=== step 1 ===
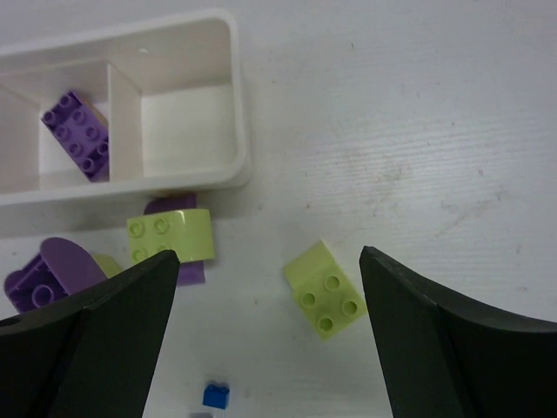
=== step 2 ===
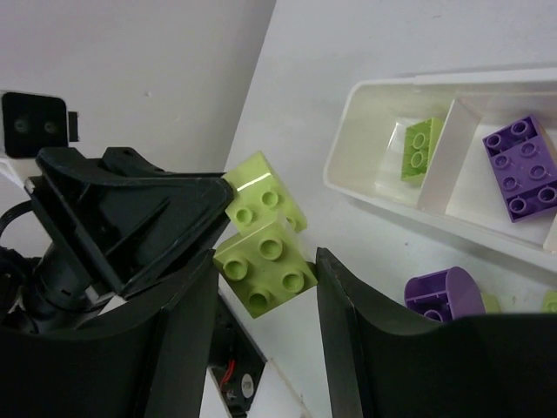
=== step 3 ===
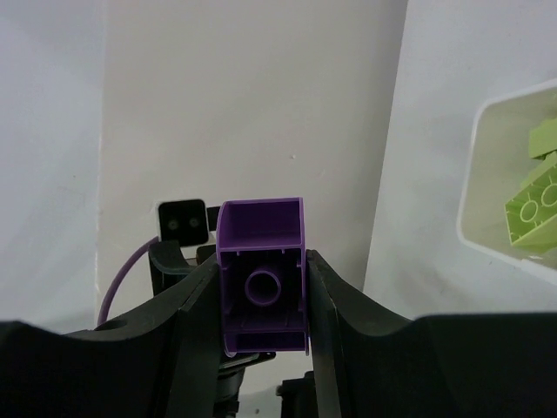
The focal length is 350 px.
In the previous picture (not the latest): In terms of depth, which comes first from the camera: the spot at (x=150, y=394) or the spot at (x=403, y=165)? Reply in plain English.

The spot at (x=150, y=394) is nearer.

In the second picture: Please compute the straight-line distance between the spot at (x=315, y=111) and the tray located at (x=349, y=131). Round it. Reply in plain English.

16 centimetres or so.

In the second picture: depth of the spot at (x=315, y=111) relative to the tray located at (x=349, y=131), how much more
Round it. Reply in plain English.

About 14 centimetres further away.

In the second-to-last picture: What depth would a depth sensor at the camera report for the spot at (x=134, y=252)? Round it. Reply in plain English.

Approximately 20 centimetres.

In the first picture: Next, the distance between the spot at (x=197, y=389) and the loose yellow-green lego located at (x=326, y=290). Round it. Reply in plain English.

It's about 12 centimetres.

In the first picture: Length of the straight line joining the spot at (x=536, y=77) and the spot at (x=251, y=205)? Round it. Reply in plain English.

Around 20 centimetres, point to point.

